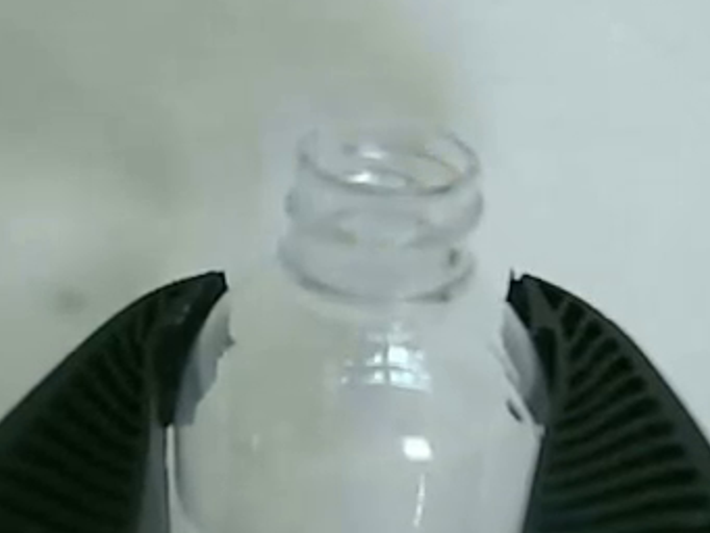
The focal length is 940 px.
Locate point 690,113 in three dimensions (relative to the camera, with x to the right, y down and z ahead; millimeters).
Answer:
(47, -21, 130)

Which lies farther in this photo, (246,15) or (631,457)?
(246,15)

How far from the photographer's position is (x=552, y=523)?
0.293ft

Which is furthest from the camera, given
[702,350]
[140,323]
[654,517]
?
[702,350]

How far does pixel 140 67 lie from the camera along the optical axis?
0.411 feet

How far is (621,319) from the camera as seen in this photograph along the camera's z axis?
0.476 ft

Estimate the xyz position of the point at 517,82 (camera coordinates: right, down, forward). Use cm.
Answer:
(2.2, -2.5, 12.7)

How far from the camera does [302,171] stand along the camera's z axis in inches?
5.18

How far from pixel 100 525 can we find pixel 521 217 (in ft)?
0.24

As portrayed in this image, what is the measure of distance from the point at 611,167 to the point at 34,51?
82mm

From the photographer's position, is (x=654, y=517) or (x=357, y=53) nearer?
(x=654, y=517)

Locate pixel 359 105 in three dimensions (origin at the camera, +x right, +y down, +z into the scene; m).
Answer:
(0.001, -0.022, 0.128)

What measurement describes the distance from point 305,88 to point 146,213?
0.03 metres

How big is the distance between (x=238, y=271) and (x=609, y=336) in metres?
0.06

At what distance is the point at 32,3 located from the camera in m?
0.12

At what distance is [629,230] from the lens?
13.8 centimetres

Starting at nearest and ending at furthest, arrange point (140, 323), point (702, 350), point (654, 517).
point (654, 517), point (140, 323), point (702, 350)

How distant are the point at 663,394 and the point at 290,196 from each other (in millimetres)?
57

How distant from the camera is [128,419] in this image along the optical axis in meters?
0.10

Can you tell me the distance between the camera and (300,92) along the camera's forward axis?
12.7 cm

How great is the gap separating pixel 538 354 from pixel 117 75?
6.7 cm

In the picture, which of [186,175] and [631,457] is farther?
[186,175]

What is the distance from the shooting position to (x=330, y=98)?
0.419ft
